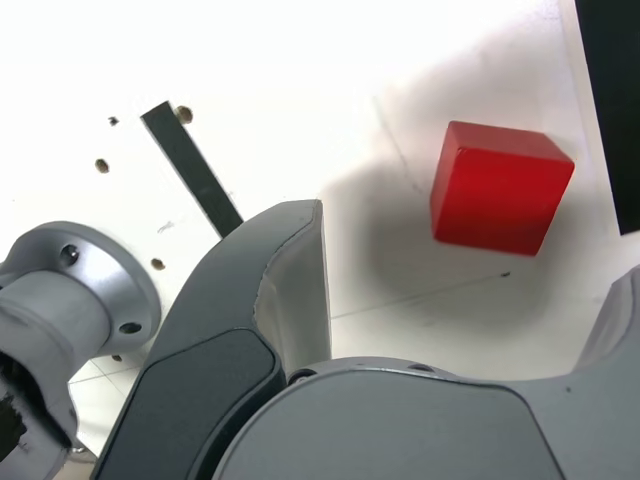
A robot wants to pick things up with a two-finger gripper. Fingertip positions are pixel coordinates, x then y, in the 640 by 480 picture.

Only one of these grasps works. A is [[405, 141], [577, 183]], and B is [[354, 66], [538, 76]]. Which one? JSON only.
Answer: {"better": "A", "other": "misses"}

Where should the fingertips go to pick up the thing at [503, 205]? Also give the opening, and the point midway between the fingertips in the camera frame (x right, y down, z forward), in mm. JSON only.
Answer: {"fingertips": [[401, 181], [570, 188]], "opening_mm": 70, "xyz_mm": [72, -24, 169]}

